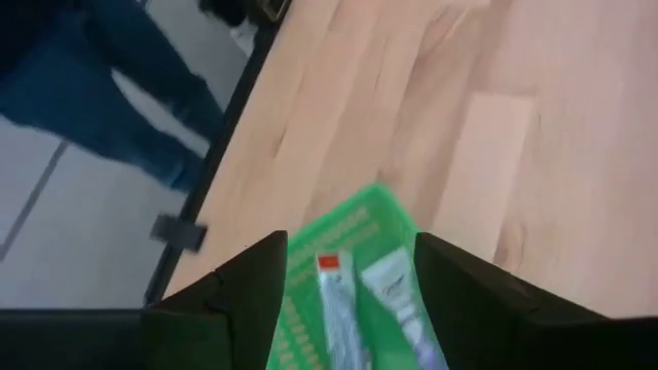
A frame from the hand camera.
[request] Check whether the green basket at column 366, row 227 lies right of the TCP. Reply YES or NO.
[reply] YES
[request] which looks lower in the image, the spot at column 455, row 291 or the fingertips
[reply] the spot at column 455, row 291
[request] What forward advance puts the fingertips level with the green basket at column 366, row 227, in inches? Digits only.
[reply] 4.0
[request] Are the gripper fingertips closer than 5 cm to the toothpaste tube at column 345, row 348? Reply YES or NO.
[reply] NO
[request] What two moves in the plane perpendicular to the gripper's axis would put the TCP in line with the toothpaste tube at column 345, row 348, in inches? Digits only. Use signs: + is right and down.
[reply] [0.1, 4.3]
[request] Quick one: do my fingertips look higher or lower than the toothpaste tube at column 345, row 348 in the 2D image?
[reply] higher
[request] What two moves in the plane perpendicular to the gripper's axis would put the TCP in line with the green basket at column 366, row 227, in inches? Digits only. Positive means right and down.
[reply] [0.6, 1.9]
